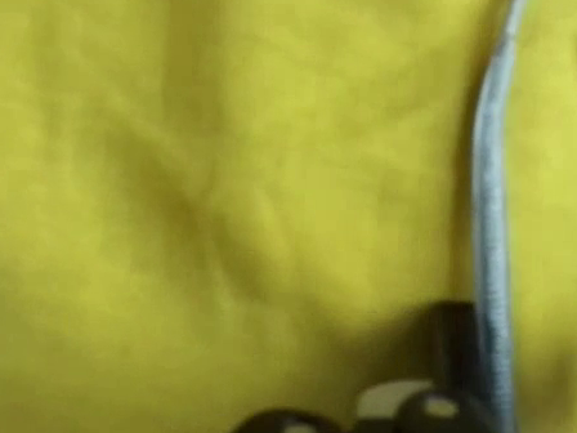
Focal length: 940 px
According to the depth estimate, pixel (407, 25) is 168 mm from the camera.
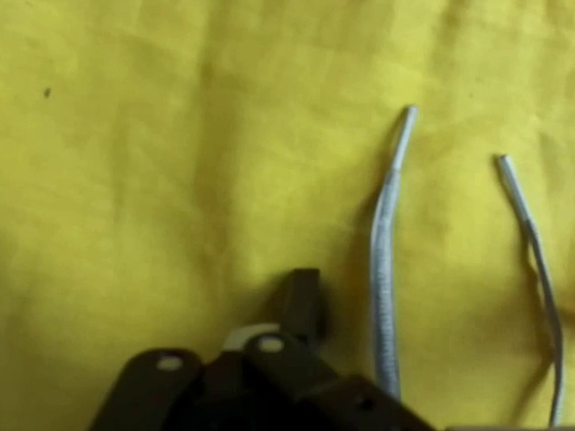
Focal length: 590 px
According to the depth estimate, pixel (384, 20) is 151 mm from the camera.
